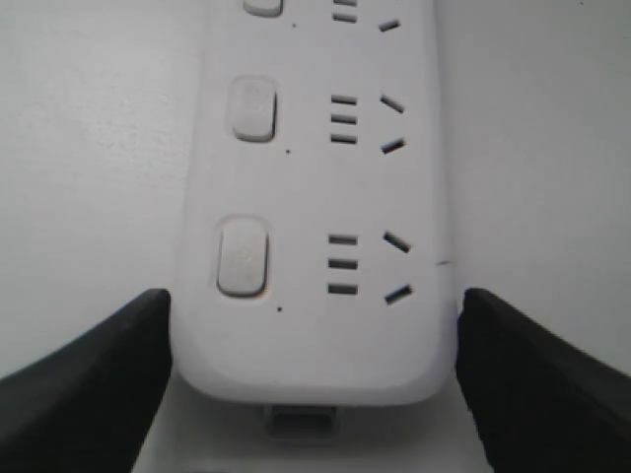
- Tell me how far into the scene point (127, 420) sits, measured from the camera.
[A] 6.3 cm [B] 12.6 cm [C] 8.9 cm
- A
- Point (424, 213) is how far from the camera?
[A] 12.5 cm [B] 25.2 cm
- A
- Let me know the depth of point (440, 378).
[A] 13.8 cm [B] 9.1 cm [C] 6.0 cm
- B
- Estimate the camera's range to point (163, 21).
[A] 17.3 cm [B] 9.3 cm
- A
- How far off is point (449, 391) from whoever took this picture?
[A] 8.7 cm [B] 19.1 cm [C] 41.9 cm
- A
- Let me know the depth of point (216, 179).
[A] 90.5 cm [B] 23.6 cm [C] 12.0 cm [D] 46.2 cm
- C
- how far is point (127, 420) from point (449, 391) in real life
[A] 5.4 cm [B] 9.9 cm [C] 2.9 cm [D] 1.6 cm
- A
